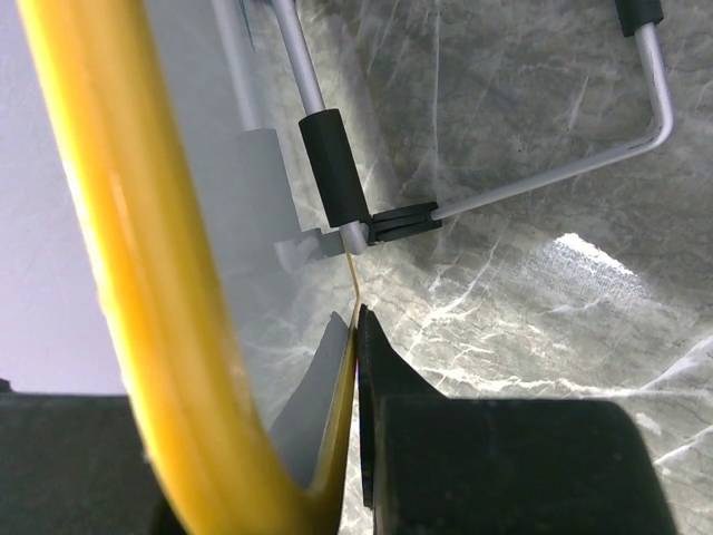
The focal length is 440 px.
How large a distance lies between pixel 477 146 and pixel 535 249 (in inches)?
1.95

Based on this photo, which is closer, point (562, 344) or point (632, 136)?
point (632, 136)

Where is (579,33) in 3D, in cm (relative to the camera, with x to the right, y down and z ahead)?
(7.1, -7.6, 14.3)

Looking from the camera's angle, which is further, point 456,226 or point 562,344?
point 456,226

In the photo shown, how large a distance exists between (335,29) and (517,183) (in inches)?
5.32

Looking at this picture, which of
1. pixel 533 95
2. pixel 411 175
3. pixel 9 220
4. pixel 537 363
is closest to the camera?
pixel 533 95

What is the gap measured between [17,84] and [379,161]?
1.938 feet

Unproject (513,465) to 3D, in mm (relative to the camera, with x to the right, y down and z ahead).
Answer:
(11, 14, 31)

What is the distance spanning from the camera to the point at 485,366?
0.216 meters

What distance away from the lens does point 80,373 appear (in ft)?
2.630

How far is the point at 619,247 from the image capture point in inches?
5.96

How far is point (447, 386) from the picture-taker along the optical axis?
9.50 inches

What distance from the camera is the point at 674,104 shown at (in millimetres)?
128

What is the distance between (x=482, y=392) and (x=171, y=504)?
0.692 feet

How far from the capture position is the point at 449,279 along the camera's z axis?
219 mm

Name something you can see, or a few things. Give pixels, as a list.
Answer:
- wire stand [657, 100]

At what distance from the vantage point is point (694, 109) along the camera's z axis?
4.93 inches

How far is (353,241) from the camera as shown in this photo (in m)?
0.183
